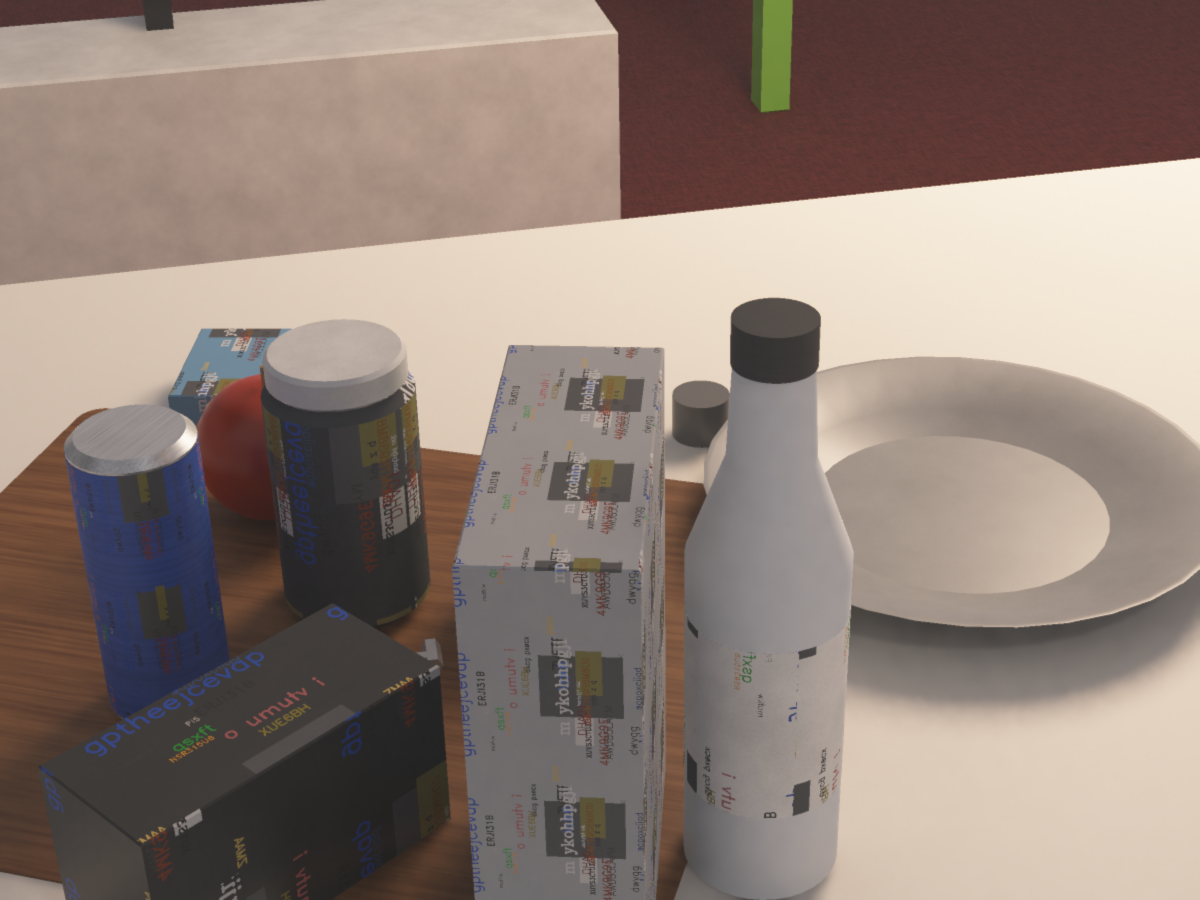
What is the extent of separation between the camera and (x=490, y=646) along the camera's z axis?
604 mm

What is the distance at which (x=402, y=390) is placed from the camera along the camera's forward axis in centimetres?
85.6

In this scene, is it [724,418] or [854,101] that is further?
[854,101]

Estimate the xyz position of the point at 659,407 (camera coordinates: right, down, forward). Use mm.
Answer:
(21, -15, 682)

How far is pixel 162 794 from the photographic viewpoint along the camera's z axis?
683 millimetres

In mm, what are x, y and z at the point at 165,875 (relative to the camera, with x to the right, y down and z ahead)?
(-149, 146, 674)

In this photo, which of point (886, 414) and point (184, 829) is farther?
point (886, 414)

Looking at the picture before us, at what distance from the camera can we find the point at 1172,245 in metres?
1.245

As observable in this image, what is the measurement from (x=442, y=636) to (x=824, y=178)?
2195 mm

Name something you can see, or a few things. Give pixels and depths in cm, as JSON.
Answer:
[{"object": "can", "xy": [147, 551], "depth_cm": 78.8}, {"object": "bottle", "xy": [766, 626], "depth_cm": 67.8}]

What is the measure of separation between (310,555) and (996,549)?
32.5 centimetres

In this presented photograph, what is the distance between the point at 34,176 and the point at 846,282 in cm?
148.6

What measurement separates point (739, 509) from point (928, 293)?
55.5 cm

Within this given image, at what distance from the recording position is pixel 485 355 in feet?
3.716

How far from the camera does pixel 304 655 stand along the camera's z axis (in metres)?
0.752

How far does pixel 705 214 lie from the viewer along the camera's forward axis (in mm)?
1301

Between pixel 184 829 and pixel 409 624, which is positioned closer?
pixel 184 829

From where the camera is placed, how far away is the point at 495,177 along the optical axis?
253.7 cm
